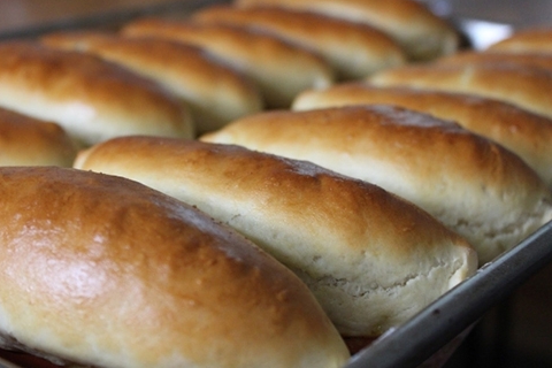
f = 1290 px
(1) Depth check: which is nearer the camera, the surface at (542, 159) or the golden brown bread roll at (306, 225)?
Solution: golden brown bread roll at (306, 225)
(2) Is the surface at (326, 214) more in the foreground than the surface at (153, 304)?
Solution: no
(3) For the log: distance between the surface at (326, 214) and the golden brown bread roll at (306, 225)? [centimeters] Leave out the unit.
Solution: 0.8
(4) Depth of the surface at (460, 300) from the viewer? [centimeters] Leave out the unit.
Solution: 38.4
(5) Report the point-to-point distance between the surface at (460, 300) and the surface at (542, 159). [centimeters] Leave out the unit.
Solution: 16.7
